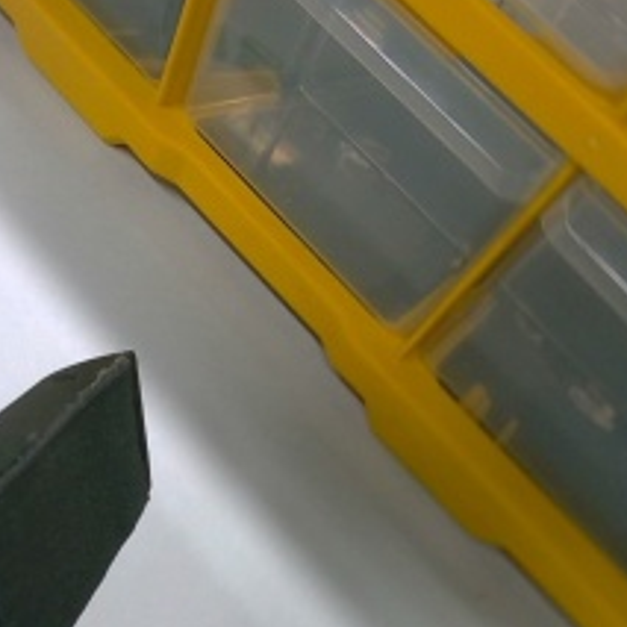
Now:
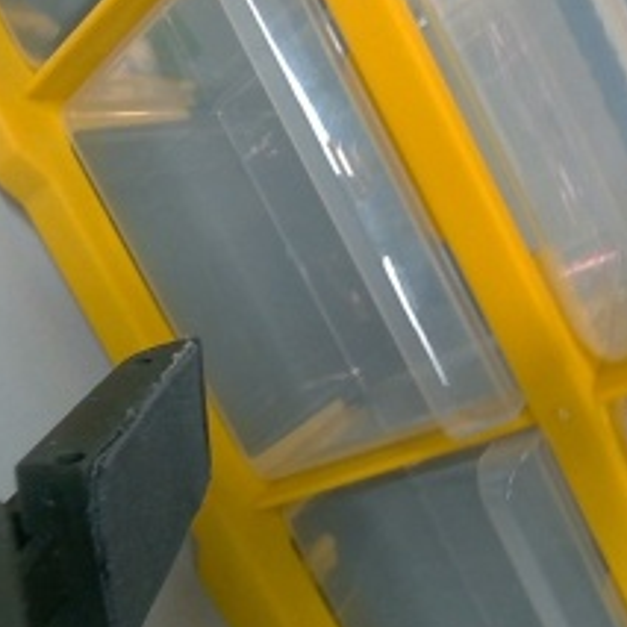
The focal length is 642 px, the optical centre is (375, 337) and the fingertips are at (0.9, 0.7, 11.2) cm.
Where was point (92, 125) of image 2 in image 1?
[205, 107]
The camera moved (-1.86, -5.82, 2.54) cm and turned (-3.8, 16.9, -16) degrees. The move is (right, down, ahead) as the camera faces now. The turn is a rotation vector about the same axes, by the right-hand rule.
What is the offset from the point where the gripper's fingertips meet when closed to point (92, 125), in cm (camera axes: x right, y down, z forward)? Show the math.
Match in image 1: (205, 107)
Lens distortion: small
Corrected for the turn = (205, 107) rotated by (3.8, -16.9, 16) degrees = (64, -46)
Shift in y = -46 - 125 = -171 px
Pixels from centre = -46 - 337 = -383 px
Depth = (focal length * move down - pixels from centre * move ahead) / shift = (642 * (-5.82) - (-383) * 2.54) / (-171) = (-3736.44 - (-972.82)) / (-171) = -2763.62 / (-171) = 16.2 cm
Right of the camera = (x - centre x) * depth / focal length = (92 - 375) * 16.2 / 642 = -7.1 cm
Down from the camera = (y - centre y) * depth / focal length = (125 - 337) * 16.2 / 642 = -5.3 cm
Offset = (right, down, depth) - fingertips = (-7.1, -5.3, 16.2) - (0.9, 0.7, 11.2) = (-8.0, -6.0, 5.0) cm
Between the fingers? no
